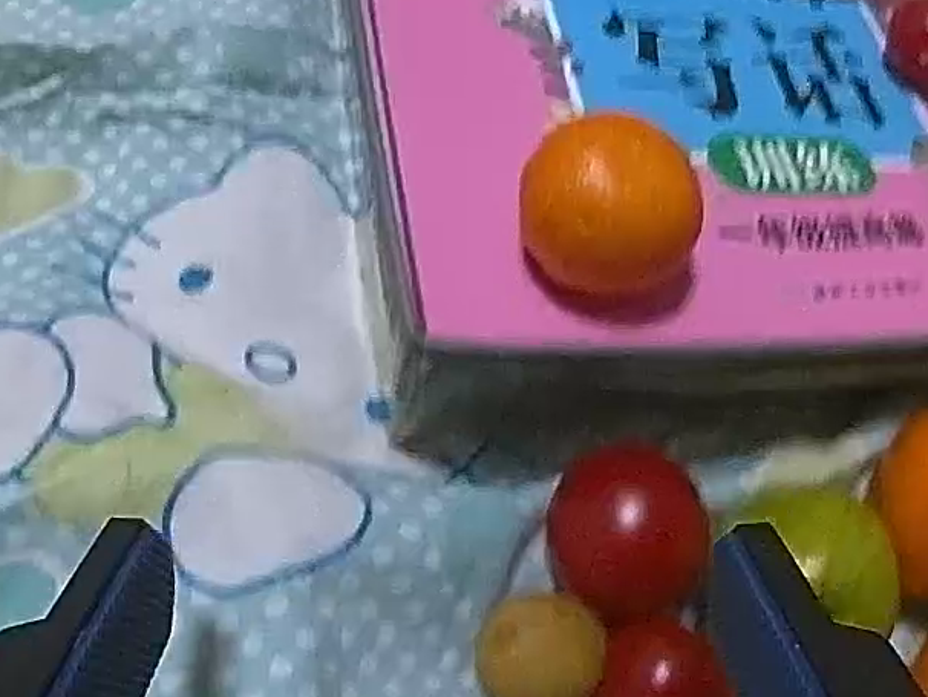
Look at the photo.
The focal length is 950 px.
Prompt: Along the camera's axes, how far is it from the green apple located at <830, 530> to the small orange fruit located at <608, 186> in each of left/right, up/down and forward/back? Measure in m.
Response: Left: 0.038 m, up: 0.063 m, forward: 0.023 m.

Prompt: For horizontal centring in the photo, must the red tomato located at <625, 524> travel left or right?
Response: Left.

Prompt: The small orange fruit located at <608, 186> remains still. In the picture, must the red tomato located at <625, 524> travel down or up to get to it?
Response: Up.

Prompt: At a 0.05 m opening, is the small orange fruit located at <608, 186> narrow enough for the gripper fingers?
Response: Yes.

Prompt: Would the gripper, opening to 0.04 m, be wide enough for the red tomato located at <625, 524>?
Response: Yes.

